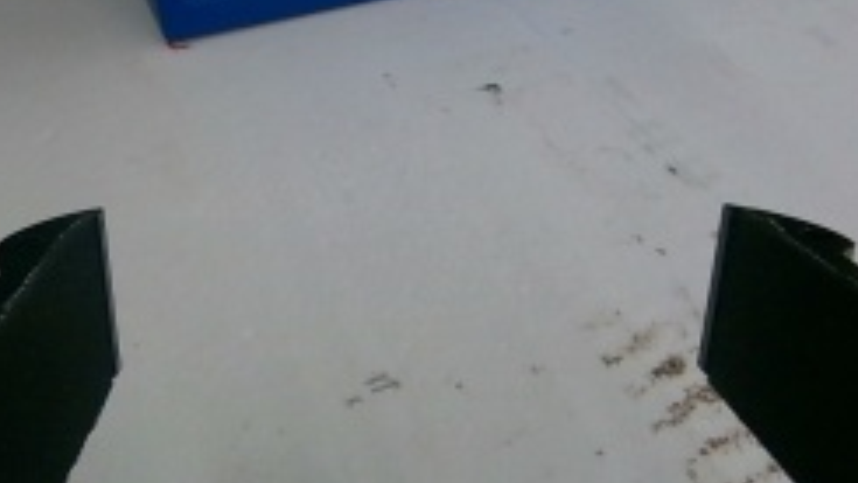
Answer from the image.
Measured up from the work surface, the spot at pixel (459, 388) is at 0.0 inches.
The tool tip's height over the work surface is 4.0 inches.
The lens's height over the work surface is 7.2 inches.
